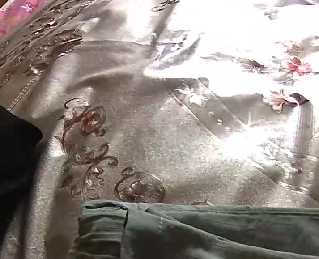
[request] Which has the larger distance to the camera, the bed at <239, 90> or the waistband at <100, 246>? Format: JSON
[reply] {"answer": "bed"}
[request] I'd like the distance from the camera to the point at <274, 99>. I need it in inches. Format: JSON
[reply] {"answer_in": 11.9}
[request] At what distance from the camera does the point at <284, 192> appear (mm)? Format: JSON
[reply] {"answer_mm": 228}
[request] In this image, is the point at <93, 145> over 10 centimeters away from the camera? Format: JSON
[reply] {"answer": true}
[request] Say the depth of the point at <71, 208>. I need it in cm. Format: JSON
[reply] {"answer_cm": 24.8}
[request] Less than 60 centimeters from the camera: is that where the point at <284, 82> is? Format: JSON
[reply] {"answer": true}
